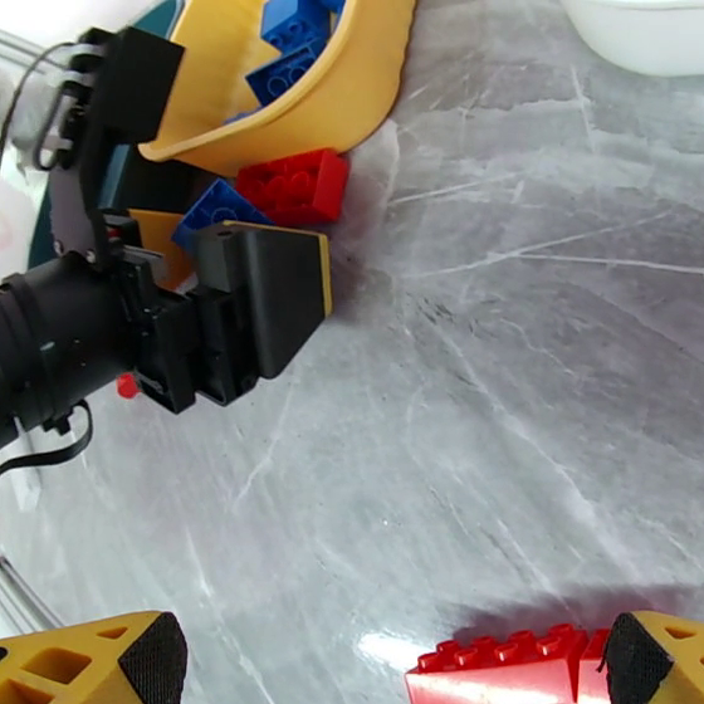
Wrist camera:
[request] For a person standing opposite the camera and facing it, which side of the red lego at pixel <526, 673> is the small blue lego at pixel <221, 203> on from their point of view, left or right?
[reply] Right.
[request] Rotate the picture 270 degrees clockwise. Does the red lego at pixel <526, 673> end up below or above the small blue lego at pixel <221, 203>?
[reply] Above.
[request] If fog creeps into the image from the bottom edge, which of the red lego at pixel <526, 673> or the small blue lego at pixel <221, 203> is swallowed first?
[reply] The red lego.
